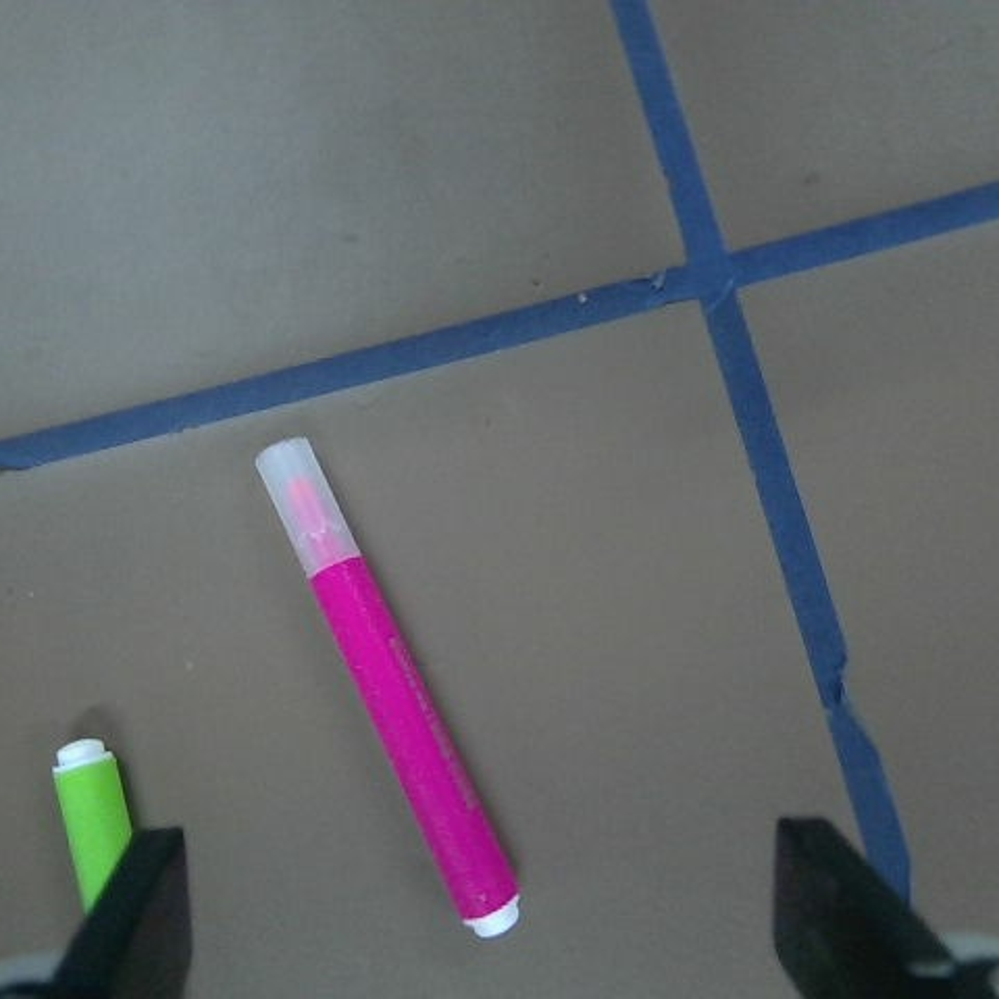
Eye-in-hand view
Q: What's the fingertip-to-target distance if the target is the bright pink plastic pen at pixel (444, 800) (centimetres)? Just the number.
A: 8
